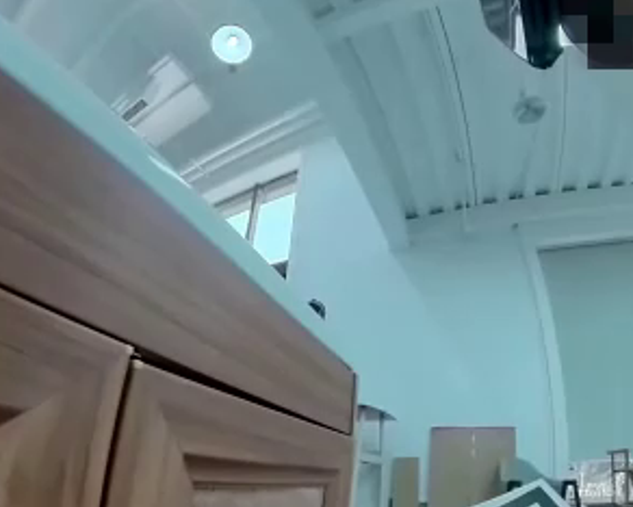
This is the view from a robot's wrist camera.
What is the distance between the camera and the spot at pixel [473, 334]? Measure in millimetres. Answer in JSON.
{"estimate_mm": 2664}

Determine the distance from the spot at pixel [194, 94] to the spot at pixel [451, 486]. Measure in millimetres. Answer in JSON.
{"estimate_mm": 6129}

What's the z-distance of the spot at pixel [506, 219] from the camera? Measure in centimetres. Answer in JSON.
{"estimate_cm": 306.0}

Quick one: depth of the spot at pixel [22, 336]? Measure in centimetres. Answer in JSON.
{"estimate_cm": 8.0}

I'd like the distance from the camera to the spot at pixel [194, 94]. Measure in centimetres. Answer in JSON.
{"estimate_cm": 517.2}

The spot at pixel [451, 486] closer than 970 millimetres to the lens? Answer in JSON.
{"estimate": false}

